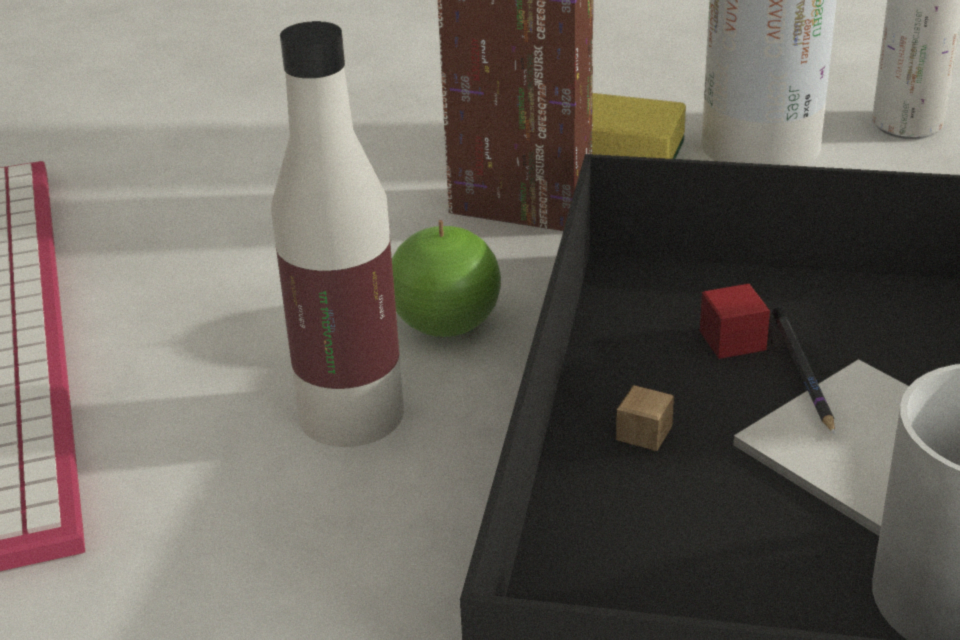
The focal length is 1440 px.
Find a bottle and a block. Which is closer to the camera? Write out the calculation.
Bottle: pixel (334, 254), depth: about 72.8 cm
Block: pixel (734, 321), depth: about 83.5 cm
Depths: 72.8 < 83.5
Closer: bottle
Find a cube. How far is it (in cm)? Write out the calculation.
Pixel: (644, 418)
Edges: (637, 445), (651, 390)
Size in pixels = sqrt((651 - 637)^2 + (445 - 390)^2) = 57 px
Physical size: about 3.0 cm
Distance = focal length * physical size / size in pixels = 1440 * 3.0 / 57 = 75.8 cm
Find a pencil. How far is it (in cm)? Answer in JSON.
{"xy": [804, 369], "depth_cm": 81.8}
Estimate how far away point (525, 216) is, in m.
0.99
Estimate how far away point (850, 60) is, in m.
1.20
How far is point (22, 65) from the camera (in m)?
1.25
